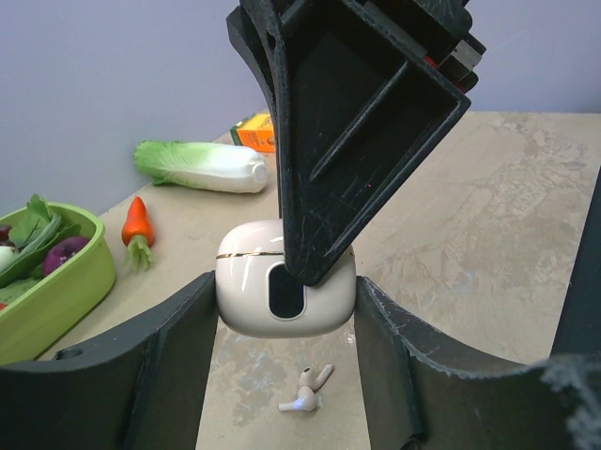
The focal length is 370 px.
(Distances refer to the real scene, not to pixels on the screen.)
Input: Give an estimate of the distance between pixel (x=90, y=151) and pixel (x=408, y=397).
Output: 71.4 cm
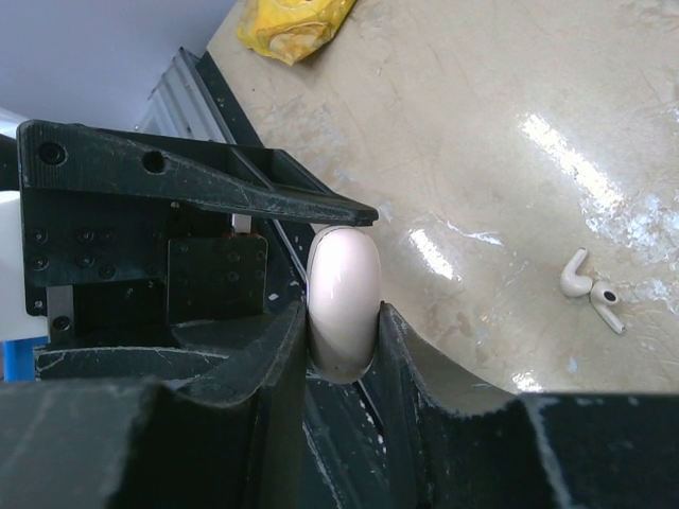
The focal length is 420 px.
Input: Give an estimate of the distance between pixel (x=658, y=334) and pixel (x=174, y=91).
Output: 63.8 cm
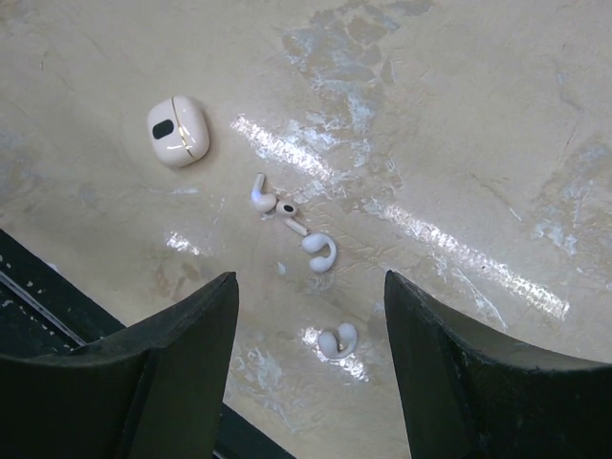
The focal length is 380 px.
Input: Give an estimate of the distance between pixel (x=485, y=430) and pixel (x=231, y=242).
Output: 24.6 cm
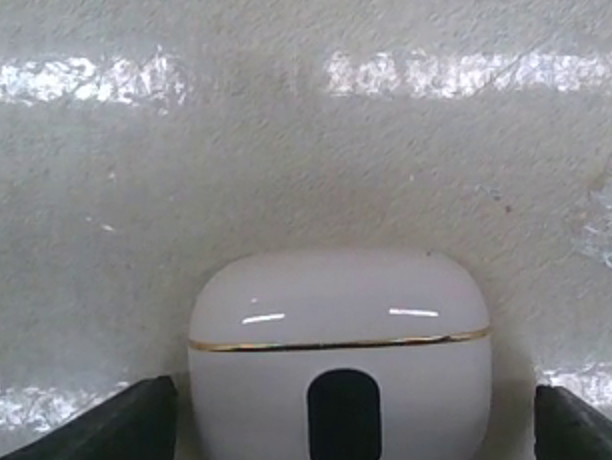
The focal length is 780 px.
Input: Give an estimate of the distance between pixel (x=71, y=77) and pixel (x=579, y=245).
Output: 10.2 cm
